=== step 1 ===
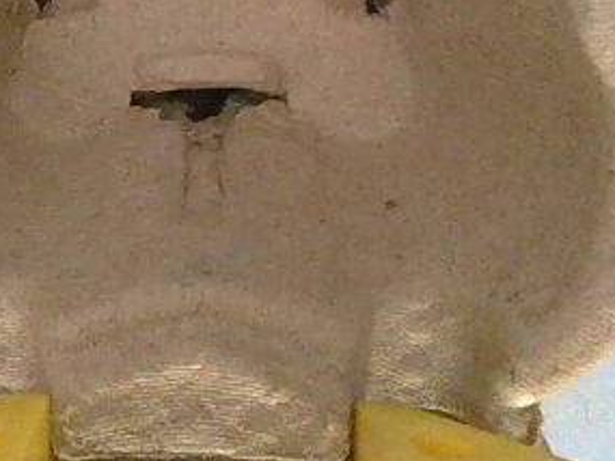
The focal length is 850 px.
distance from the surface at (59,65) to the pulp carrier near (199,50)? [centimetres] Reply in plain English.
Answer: About 2.1 centimetres.
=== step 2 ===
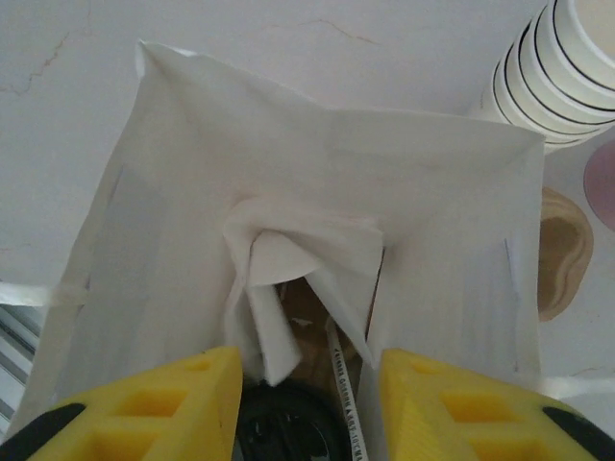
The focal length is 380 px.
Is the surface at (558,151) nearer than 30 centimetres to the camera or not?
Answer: no
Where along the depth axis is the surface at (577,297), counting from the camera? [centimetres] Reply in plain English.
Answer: It's roughly 34.9 centimetres from the lens.
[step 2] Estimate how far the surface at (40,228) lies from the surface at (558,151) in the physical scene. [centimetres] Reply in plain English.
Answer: That's roughly 52.0 centimetres.
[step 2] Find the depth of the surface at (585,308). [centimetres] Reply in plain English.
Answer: About 34.7 centimetres from the camera.
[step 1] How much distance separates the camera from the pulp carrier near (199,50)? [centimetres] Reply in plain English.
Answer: Approximately 12.4 centimetres.
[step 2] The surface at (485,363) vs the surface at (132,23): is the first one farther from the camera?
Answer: no
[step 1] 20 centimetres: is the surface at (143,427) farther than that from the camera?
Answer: no
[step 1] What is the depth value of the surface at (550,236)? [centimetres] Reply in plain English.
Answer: About 9.5 centimetres.
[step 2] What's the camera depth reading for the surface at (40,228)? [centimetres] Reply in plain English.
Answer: I'd say 36.7 centimetres.
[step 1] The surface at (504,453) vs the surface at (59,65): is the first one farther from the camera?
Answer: no
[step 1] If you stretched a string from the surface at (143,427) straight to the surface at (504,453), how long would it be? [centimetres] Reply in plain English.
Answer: They're about 3.5 centimetres apart.
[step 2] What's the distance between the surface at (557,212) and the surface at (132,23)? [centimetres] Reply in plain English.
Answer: Best guess: 45.4 centimetres.
